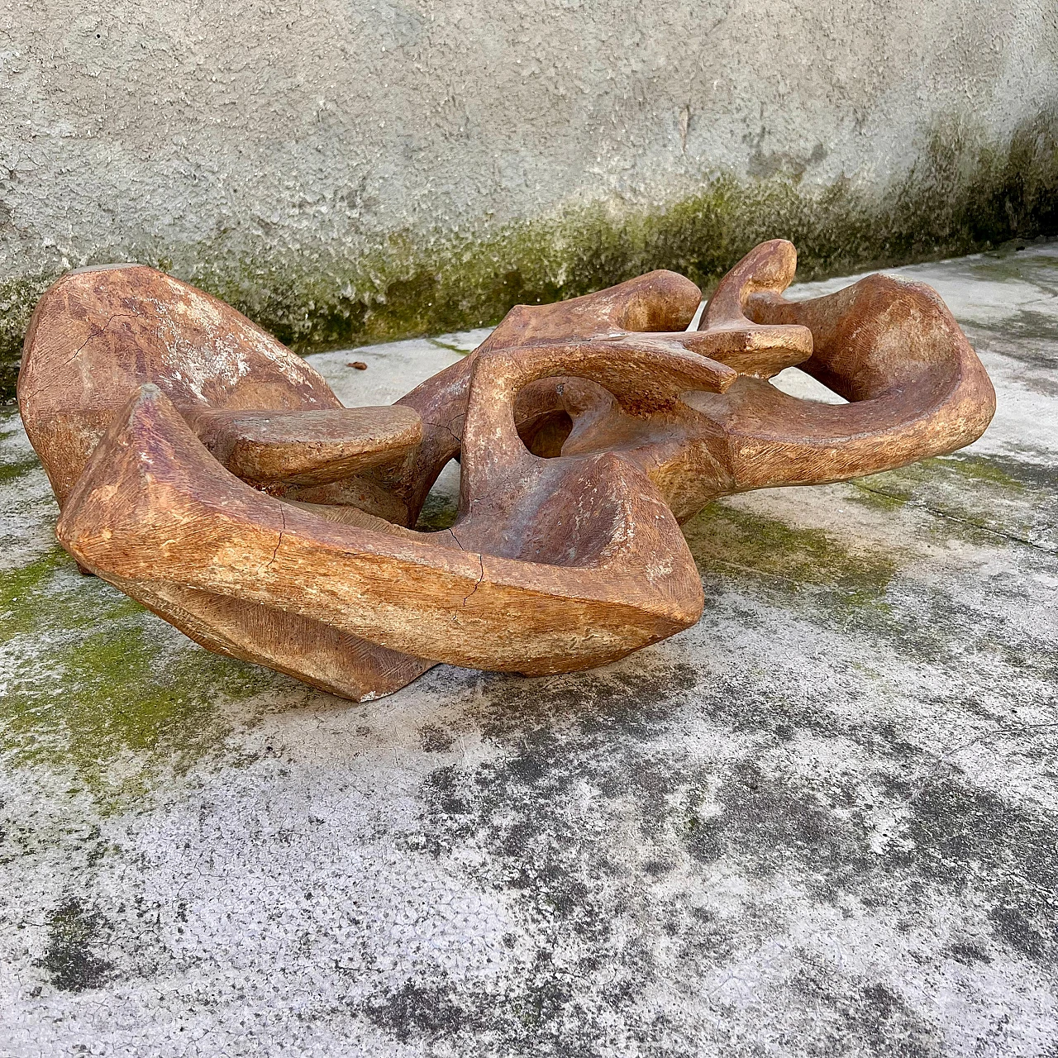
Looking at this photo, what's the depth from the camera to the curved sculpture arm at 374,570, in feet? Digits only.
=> 5.2
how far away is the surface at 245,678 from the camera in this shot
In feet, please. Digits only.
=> 6.1
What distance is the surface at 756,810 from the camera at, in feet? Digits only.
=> 5.4
